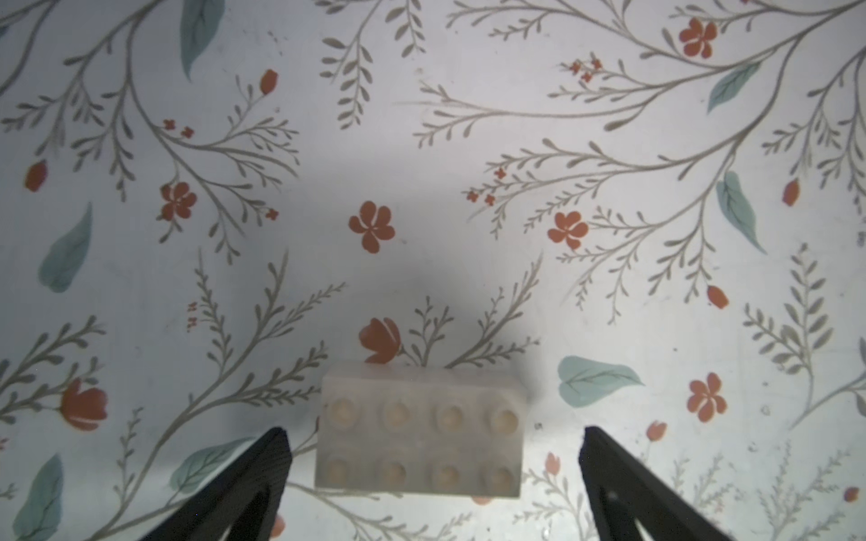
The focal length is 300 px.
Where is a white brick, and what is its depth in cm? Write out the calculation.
Position in the image: (419, 431)
Opposite edges: (318, 425), (523, 437)
Apparent size = sqrt((523 - 318)^2 + (437 - 425)^2) = 205 px
Actual size ≈ 6.2 cm
Distance from the camera = focal length * actual size / apparent size = 300 * 6.2 / 205 = 9.1 cm
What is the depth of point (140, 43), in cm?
11.1
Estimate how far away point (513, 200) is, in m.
0.116
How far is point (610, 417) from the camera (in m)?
0.116
